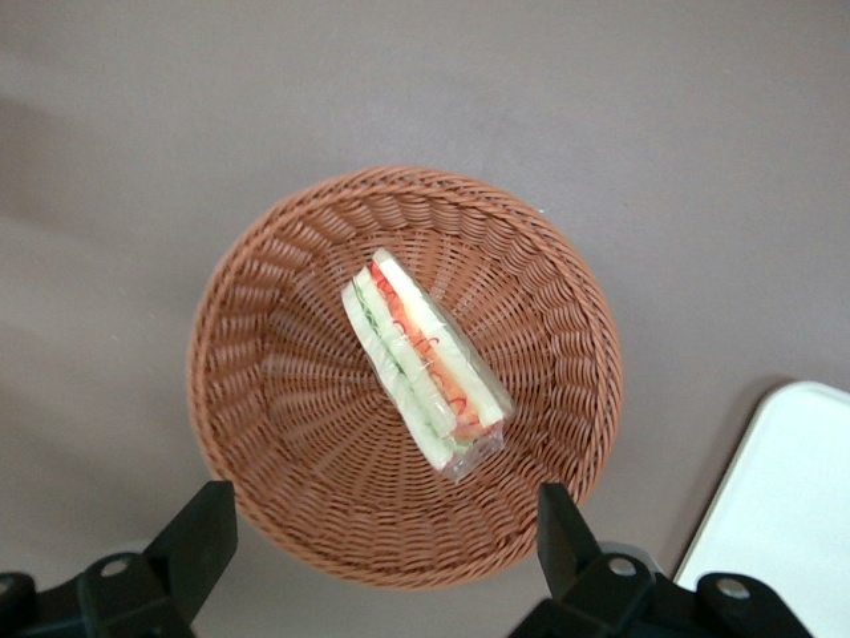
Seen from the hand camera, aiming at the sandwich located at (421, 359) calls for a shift up.
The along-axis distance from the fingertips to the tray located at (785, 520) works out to 217 millimeters.
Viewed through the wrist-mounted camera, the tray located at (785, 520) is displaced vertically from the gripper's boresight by 139 millimeters down.
